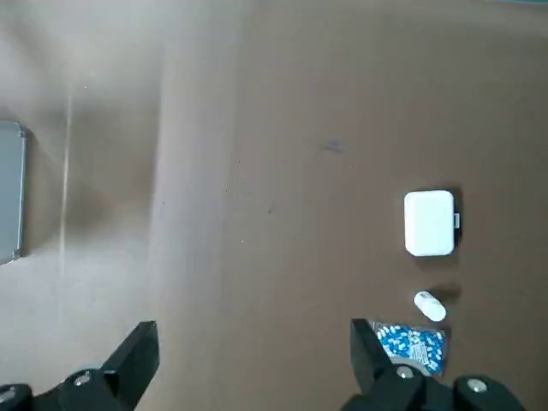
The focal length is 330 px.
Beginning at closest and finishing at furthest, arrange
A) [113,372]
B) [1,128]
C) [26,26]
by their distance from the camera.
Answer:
[113,372] < [1,128] < [26,26]

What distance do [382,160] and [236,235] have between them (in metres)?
0.29

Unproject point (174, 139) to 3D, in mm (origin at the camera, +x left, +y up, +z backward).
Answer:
(177, 117, -580)

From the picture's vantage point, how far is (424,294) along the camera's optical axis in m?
0.58

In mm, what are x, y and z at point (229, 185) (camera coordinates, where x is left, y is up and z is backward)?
(81, 38, -585)

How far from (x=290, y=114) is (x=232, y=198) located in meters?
0.18

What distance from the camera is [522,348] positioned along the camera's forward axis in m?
0.60

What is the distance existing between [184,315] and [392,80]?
0.56 meters

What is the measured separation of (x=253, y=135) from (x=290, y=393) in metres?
0.48

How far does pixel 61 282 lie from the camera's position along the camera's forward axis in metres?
0.62

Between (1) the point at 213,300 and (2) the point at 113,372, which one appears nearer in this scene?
(2) the point at 113,372

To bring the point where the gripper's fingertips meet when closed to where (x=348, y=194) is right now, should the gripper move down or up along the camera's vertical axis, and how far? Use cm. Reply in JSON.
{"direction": "up", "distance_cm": 7.6}

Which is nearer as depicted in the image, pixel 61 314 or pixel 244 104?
pixel 244 104

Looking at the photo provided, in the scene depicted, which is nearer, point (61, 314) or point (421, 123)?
point (421, 123)

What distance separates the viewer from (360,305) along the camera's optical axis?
1.967 feet

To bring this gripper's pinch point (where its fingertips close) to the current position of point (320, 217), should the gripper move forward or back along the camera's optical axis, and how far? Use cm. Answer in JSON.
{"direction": "forward", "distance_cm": 43.0}

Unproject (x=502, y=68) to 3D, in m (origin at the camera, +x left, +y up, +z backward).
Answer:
(-0.379, 0.232, -0.549)

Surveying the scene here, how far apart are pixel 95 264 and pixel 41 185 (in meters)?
0.17

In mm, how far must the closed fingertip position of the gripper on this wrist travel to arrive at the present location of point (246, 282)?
457

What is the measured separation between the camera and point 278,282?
0.60 meters

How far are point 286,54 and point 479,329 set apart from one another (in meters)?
0.60

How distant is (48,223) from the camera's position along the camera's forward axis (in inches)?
23.80

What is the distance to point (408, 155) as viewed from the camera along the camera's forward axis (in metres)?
0.57

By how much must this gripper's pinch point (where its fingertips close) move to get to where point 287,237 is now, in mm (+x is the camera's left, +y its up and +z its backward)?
(-30, 0, -436)

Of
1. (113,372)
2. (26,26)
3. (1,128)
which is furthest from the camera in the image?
(26,26)

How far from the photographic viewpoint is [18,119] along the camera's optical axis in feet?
1.92

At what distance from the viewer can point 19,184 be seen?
582 millimetres
